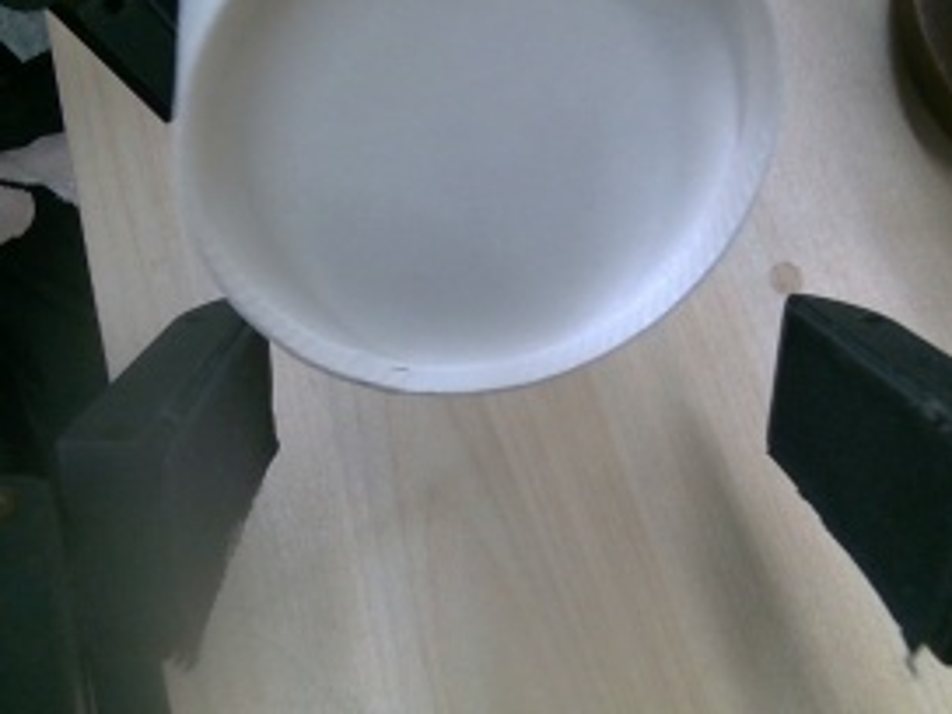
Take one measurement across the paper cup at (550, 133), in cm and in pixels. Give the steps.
Real size ≈ 5.4 cm
Edge pixels: (176, 133), (775, 133)
Size in the image = 775 − 176 = 599 px
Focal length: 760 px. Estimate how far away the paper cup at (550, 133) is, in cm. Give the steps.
Depth = focal length × real size / size in the image = 760 × 5.4 / 599 = 6.9 cm
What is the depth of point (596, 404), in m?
0.153
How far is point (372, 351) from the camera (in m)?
0.079
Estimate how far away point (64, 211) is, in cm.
30.3
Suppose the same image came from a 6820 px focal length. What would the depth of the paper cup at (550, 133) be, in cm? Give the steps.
Depth = focal length × real size / size in the image = 6820 × 5.4 / 599 = 61.5 cm
